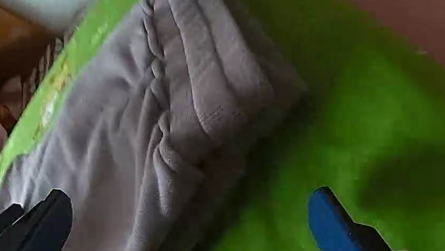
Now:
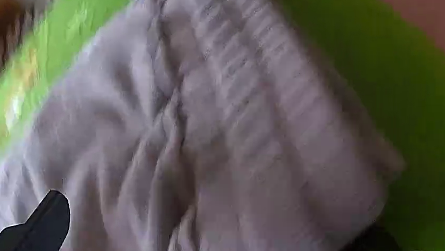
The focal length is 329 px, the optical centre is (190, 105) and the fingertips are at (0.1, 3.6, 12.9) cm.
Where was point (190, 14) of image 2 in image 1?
[171, 7]
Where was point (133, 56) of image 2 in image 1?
[132, 39]
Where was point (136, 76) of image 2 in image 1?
[134, 51]
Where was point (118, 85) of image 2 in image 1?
[122, 59]
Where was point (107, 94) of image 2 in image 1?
[116, 68]
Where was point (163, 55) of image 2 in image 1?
[152, 34]
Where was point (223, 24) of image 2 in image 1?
[191, 9]
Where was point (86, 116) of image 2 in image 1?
[102, 87]
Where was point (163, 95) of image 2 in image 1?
[152, 54]
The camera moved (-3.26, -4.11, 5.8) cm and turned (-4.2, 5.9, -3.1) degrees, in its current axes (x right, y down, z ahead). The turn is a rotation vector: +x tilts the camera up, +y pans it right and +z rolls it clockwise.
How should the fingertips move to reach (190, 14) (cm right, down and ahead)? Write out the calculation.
In image 1: (171, 7)
Lens distortion: small
Corrected for the turn = (171, 7) rotated by (4.2, -5.9, 3.1) degrees = (142, -23)
Shift in x = 142 - 190 = -48 px
Pixels from centre = 142 - 190 = -48 px
Depth = (focal length * move right - pixels from centre * move ahead) / shift = (329 * (-3.26) - (-48) * 5.8) / (-48) = (-1072.54 - (-278.4)) / (-48) = -794.14 / (-48) = 16.5 cm
Right of the camera = (x - centre x) * depth / focal length = (190 - 190) * 16.5 / 329 = 0.0 cm
Down from the camera = (y - centre y) * depth / focal length = (14 - 105) * 16.5 / 329 = -4.6 cm
Offset = (right, down, depth) - fingertips = (0.0, -4.6, 16.5) - (0.1, 3.6, 12.9) = (-0.1, -8.2, 3.6) cm
If I closed now, would that point be between the fingertips? no
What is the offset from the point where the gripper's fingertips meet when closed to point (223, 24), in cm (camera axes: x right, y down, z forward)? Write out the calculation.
In image 1: (191, 9)
Lens distortion: small
Corrected for the turn = (191, 9) rotated by (4.2, -5.9, 3.1) degrees = (163, -19)
Shift in x = 163 - 223 = -60 px
Pixels from centre = 163 - 190 = -27 px
Depth = (focal length * move right - pixels from centre * move ahead) / shift = (329 * (-3.26) - (-27) * 5.8) / (-60) = (-1072.54 - (-156.6)) / (-60) = -915.94 / (-60) = 15.3 cm
Right of the camera = (x - centre x) * depth / focal length = (223 - 190) * 15.3 / 329 = 1.5 cm
Down from the camera = (y - centre y) * depth / focal length = (24 - 105) * 15.3 / 329 = -3.8 cm
Offset = (right, down, depth) - fingertips = (1.5, -3.8, 15.3) - (0.1, 3.6, 12.9) = (1.4, -7.4, 2.4) cm
If I closed now, would that point be between the fingertips? no
